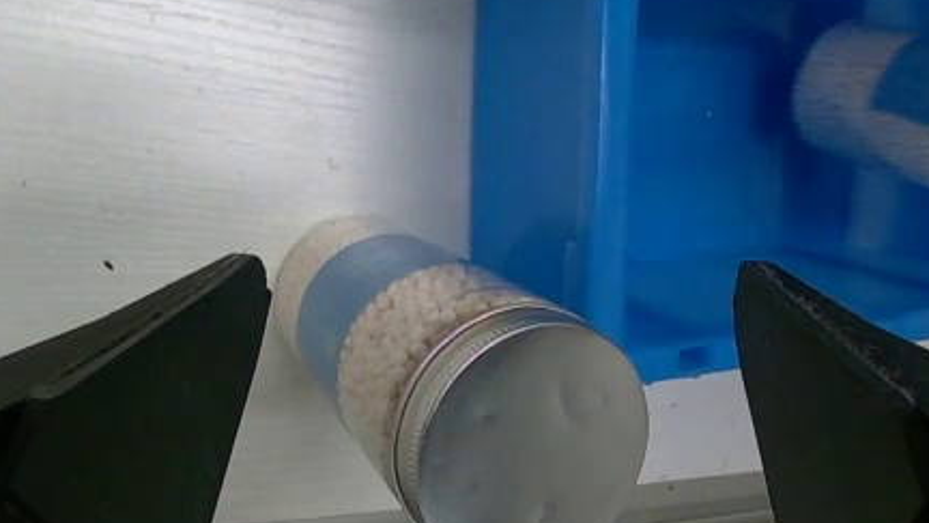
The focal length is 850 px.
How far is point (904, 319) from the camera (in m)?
0.309
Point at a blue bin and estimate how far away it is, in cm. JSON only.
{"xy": [654, 7], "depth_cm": 35.6}
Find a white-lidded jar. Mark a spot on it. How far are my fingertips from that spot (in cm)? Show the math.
Where the fingertips would meet: at (495, 278), depth ≈ 14.9 cm
White-lidded jar: at (495, 412), depth ≈ 17.3 cm
Forward = object depth − fingertip depth = 17.3 − 14.9 = 2.4 cm
Right of the fingertips ≈ -0.1 cm
Down from the fingertips ≈ 3.0 cm
Total distance = √(forward² + right² + down²) = √(2.4² + (-0.1)² + 3.0²) = 3.8 cm
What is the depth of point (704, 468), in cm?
40.0
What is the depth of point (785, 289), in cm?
12.3
